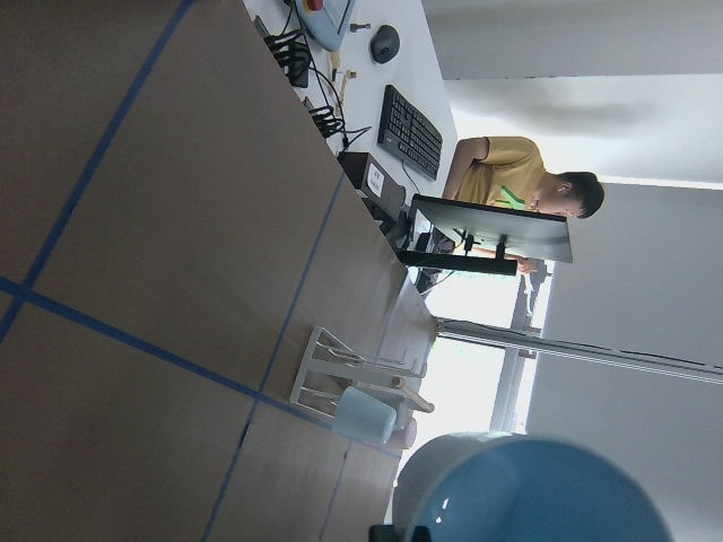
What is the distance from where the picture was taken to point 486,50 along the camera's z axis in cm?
236.9

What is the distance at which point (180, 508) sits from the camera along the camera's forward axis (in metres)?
0.640

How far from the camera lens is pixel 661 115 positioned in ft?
7.356

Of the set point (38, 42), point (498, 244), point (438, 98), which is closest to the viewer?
point (38, 42)

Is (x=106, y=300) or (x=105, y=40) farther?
(x=106, y=300)

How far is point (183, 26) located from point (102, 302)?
0.965ft

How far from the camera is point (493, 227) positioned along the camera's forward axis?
117.7cm

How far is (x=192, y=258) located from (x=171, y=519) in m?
0.316

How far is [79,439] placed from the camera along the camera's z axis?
1.629 feet

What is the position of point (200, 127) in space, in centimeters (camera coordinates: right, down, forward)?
(-18.0, -16.4, 58.7)

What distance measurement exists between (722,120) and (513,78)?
87.2cm

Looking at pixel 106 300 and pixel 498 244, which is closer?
pixel 106 300

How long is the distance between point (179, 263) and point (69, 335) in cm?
14.3

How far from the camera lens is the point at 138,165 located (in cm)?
51.8

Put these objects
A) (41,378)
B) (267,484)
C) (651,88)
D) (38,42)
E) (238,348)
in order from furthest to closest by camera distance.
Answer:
(651,88) > (267,484) > (238,348) > (41,378) > (38,42)

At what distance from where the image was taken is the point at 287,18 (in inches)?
33.67

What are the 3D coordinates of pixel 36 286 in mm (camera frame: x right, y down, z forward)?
(-273, 10, 440)

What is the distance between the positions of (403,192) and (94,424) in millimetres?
947

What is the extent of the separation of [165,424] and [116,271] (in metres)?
0.194

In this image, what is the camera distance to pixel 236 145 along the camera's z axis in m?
0.646

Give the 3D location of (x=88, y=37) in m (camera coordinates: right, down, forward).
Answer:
(-0.237, -0.205, 0.453)

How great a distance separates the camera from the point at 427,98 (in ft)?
4.970

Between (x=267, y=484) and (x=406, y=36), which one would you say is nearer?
(x=267, y=484)
